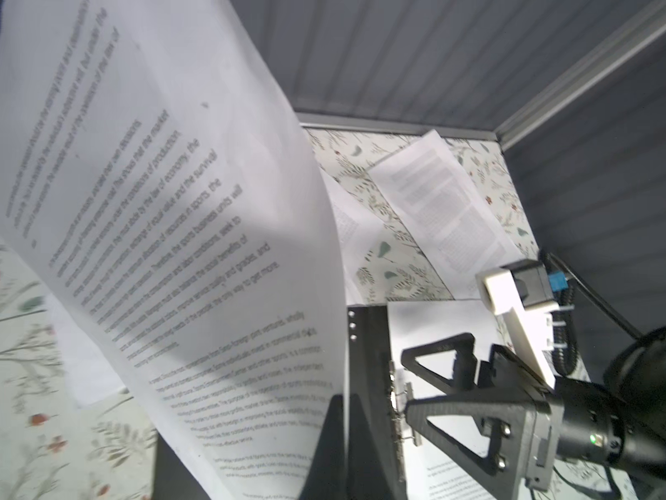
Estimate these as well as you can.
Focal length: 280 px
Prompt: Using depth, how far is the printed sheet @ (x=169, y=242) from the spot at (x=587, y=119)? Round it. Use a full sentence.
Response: In the real scene, the printed sheet @ (x=169, y=242) and the spot at (x=587, y=119) are separated by 75cm, point to point.

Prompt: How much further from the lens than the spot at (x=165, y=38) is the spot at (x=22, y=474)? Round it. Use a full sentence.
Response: From the viewpoint, the spot at (x=22, y=474) is farther than the spot at (x=165, y=38) by approximately 16cm.

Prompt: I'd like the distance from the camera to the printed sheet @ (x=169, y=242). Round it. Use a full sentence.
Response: The camera sees the printed sheet @ (x=169, y=242) at a depth of 11cm.

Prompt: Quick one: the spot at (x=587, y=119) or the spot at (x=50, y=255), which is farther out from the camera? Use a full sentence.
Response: Of the spot at (x=50, y=255) and the spot at (x=587, y=119), the one with the larger depth is the spot at (x=587, y=119).

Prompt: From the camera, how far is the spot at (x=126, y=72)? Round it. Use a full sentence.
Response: The estimated depth of the spot at (x=126, y=72) from the camera is 9cm.

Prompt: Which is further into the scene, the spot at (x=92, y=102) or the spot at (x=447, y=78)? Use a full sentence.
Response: Of the spot at (x=92, y=102) and the spot at (x=447, y=78), the one sitting further away is the spot at (x=447, y=78).

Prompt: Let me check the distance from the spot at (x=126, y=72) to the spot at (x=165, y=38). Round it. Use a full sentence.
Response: The straight-line distance between the spot at (x=126, y=72) and the spot at (x=165, y=38) is 2cm.

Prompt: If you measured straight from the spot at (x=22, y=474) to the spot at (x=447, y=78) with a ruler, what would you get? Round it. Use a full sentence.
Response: The spot at (x=447, y=78) lies at a distance from the spot at (x=22, y=474) of about 69cm.

